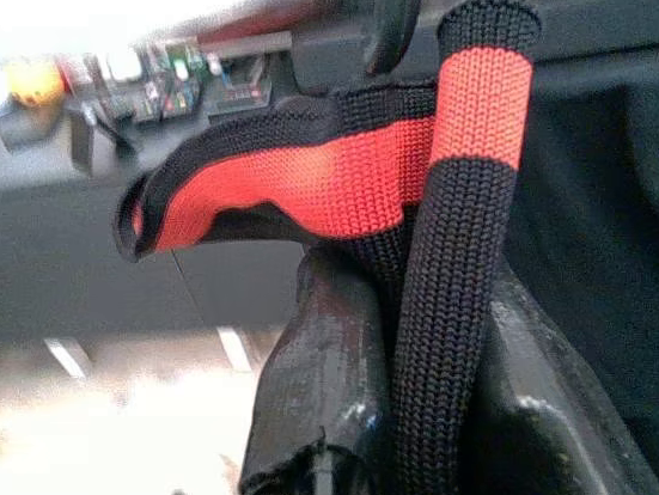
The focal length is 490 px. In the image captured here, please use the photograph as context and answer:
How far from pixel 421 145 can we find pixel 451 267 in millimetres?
20

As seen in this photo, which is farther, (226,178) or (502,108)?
(226,178)

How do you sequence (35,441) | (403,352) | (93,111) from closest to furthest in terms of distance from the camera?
(403,352) < (93,111) < (35,441)

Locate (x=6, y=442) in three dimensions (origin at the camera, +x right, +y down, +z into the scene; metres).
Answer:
(-0.679, 0.411, 0.988)

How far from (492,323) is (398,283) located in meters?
0.015

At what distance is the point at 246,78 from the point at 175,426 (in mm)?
690

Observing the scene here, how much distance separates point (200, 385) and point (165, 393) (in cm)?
7.7

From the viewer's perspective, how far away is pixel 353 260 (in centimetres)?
7.4

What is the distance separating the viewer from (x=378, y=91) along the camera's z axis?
70mm

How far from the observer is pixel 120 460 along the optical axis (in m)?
0.927

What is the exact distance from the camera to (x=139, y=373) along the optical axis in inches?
42.94

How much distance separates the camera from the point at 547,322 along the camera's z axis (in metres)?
0.062

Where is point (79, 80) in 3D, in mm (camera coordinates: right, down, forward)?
(-489, -326, 937)

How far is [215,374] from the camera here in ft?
3.475

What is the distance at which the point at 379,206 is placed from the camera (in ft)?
0.228

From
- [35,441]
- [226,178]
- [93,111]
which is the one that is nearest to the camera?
[226,178]

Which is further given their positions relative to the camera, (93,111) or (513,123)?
(93,111)

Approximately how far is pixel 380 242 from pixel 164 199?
5.2 cm

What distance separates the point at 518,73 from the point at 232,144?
0.046m

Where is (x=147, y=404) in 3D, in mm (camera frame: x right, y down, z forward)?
(-390, 338, 1021)

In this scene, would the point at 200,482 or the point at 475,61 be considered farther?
the point at 200,482

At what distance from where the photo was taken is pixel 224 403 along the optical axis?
999mm

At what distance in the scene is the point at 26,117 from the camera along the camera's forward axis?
0.840 meters
